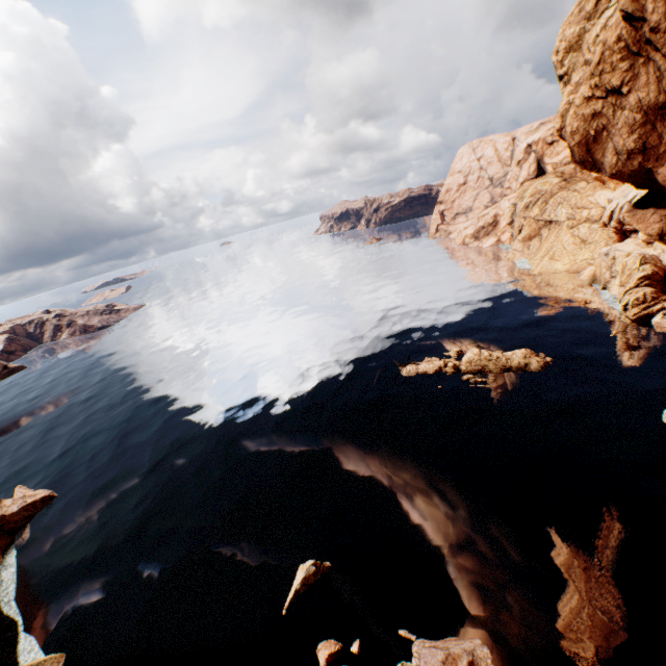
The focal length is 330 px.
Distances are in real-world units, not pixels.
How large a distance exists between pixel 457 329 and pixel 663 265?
2585 cm

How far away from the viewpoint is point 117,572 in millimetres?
29094

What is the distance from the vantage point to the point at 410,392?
137 feet

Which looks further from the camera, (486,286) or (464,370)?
(486,286)

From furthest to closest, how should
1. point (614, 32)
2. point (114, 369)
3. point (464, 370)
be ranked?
point (114, 369), point (464, 370), point (614, 32)

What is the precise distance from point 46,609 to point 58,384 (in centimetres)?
6680

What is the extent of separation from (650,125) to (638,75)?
2294 millimetres

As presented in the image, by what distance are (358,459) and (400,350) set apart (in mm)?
22364

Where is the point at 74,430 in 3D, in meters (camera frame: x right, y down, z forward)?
(-43.17, 16.24, 55.59)

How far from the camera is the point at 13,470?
1923 inches

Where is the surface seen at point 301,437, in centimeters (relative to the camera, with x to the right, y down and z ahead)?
(-374, 1231, 3919)

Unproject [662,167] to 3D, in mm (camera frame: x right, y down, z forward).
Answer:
(15856, -7991, 16031)

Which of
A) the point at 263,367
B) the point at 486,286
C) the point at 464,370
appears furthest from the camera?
the point at 486,286

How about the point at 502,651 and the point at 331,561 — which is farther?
the point at 331,561

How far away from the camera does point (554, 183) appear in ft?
238

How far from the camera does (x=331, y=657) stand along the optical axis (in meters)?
19.9

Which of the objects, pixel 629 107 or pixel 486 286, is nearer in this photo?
pixel 629 107

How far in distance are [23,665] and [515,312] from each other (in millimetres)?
65237

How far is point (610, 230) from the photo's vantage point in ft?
186

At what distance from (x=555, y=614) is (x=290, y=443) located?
26504 millimetres

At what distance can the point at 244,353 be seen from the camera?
6731 cm

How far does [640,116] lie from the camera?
15734 mm

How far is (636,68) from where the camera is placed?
1532cm
